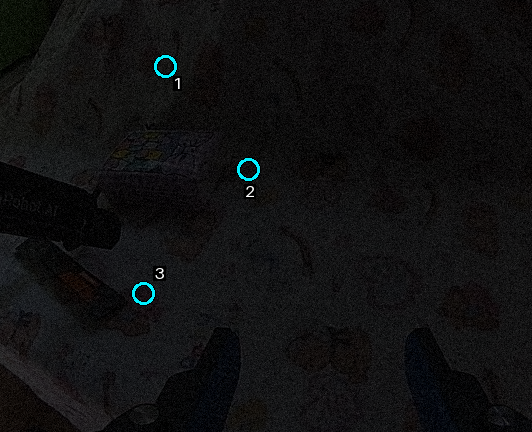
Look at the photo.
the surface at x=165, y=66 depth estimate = 29 centimeters
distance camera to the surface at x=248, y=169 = 27 centimeters
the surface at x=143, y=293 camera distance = 20 centimeters
